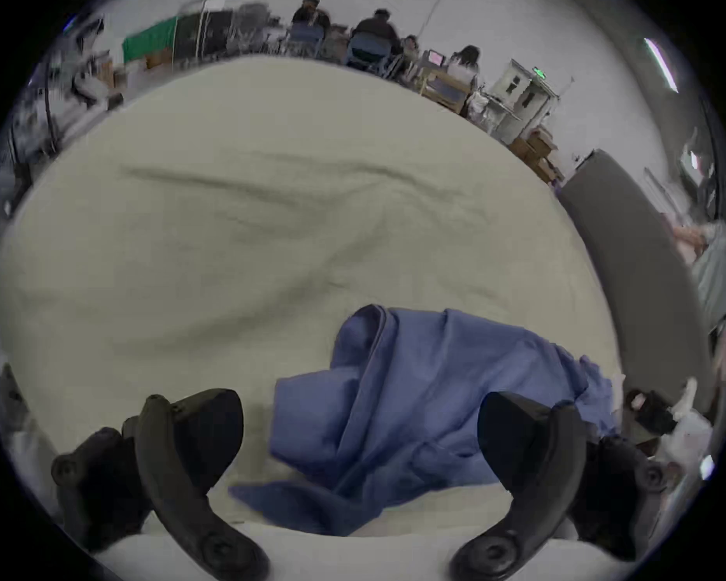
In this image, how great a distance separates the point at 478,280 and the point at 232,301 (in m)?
0.253

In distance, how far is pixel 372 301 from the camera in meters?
0.178

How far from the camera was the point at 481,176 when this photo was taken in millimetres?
427

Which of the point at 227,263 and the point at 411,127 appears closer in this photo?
the point at 227,263

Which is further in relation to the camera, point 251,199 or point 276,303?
point 251,199

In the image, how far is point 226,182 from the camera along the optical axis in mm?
183

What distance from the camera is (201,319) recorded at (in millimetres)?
125

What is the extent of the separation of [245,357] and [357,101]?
0.608 metres

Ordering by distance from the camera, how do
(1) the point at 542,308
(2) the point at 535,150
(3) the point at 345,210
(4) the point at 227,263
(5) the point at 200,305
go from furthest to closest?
(2) the point at 535,150, (1) the point at 542,308, (3) the point at 345,210, (4) the point at 227,263, (5) the point at 200,305

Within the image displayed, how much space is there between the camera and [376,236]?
0.697 feet

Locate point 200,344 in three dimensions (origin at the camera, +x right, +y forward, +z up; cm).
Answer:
(-10.8, 11.8, -3.6)

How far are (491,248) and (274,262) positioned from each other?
286 mm

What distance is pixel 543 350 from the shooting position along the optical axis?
0.652ft

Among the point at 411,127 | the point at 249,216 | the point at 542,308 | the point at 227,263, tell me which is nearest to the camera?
the point at 227,263

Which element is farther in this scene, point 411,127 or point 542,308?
point 411,127

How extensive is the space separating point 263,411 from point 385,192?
0.837 feet

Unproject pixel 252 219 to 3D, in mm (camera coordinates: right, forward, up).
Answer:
(-98, 174, 63)

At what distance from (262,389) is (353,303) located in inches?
3.61

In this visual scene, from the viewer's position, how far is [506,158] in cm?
73.5

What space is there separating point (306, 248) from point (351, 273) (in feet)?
0.145

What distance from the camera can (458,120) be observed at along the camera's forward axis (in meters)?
0.767

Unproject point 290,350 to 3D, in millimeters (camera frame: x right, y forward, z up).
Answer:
(-49, 140, -41)

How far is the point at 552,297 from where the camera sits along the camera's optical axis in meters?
0.314
